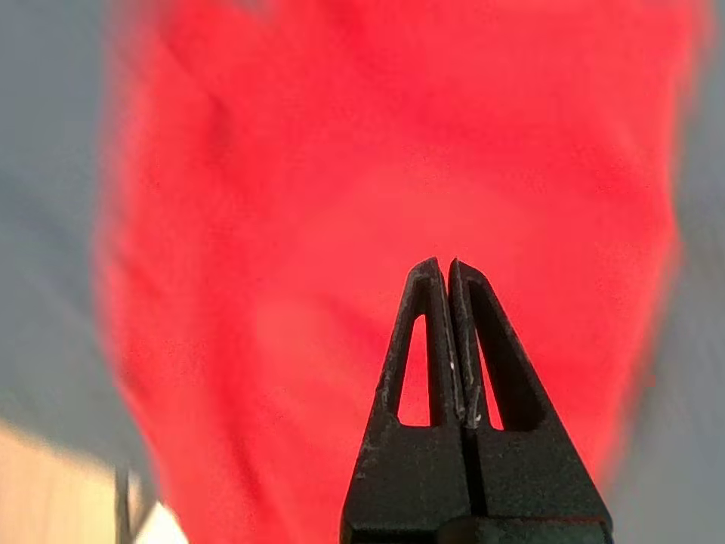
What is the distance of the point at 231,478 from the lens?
0.834 ft

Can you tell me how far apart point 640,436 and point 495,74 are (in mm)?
184

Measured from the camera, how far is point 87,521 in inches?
42.64

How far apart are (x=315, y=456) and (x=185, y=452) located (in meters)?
0.071

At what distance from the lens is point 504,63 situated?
0.177 metres

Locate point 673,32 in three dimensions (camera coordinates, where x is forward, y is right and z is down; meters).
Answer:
(0.160, 0.108, -0.083)

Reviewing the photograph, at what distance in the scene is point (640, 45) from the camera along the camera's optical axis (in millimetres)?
164

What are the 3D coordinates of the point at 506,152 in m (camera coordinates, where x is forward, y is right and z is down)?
(0.185, 0.056, -0.046)

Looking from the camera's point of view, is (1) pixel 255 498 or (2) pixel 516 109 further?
(1) pixel 255 498

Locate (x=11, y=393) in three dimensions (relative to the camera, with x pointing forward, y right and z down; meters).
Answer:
(0.285, -0.193, 0.067)

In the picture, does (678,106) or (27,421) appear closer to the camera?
(678,106)

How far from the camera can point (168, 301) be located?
24.1cm

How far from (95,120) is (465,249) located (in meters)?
0.169

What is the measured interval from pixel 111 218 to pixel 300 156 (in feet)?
0.323

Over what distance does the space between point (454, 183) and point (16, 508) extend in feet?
4.375

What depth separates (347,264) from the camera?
207 mm

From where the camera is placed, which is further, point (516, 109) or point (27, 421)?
point (27, 421)

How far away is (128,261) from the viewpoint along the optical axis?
0.785 ft

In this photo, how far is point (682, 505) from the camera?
9.13 inches

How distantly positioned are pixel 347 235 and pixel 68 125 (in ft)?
0.438

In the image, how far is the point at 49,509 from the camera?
1.097 m
